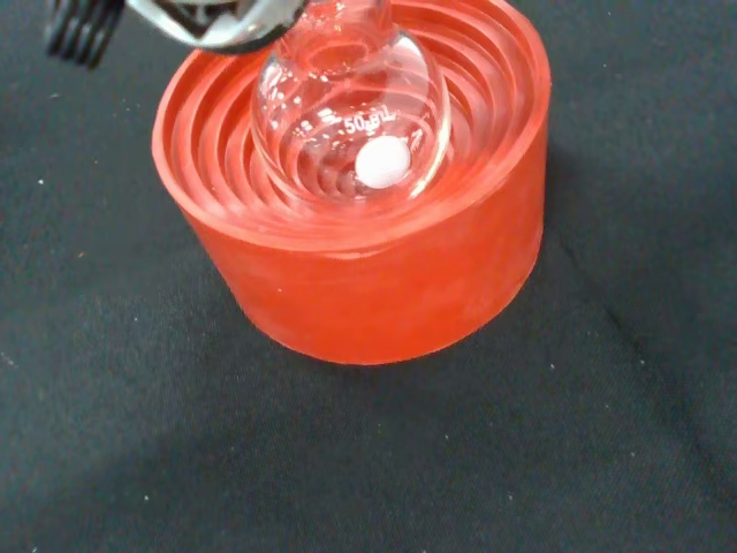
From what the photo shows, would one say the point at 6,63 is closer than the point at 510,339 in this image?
No

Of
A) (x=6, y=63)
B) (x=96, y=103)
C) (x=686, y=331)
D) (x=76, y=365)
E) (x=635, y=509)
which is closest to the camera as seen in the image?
(x=635, y=509)

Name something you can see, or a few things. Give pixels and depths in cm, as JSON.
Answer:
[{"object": "flask", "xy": [351, 116], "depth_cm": 15.8}, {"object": "stand", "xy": [369, 277], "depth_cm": 15.1}]

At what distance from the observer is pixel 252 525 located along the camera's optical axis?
6.39 inches

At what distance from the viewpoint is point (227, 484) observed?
0.555 ft

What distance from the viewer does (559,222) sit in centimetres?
19.8

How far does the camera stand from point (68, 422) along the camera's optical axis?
0.612 feet

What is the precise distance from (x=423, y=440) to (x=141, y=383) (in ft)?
0.256

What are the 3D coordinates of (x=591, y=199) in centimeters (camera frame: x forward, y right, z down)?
(20.1, 6.2, -2.2)

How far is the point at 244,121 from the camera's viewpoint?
18.7cm

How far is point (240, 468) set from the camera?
0.171 metres

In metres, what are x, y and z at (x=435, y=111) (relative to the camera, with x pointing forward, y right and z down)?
(0.164, 0.015, -0.039)

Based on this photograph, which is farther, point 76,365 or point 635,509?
point 76,365

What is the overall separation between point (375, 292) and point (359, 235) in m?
0.016

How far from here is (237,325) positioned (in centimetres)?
19.6

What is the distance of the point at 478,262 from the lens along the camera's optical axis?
6.34 inches

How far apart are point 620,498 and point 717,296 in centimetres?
5.9

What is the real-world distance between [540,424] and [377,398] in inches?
1.56
